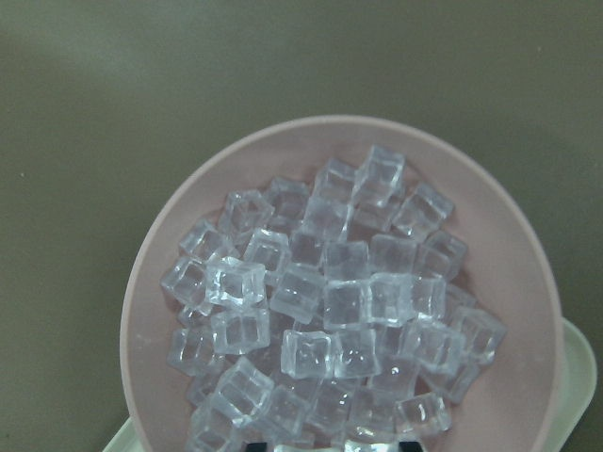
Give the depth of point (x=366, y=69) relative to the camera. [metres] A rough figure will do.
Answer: 0.32 m
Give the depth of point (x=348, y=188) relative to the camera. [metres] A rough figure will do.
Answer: 0.24 m
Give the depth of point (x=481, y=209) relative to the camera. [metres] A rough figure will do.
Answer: 0.22 m
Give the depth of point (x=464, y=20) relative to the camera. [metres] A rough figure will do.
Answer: 0.33 m
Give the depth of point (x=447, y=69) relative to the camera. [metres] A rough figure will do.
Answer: 0.32 m
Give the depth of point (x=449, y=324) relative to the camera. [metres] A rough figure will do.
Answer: 0.24 m
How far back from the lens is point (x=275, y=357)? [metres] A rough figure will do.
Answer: 0.23 m
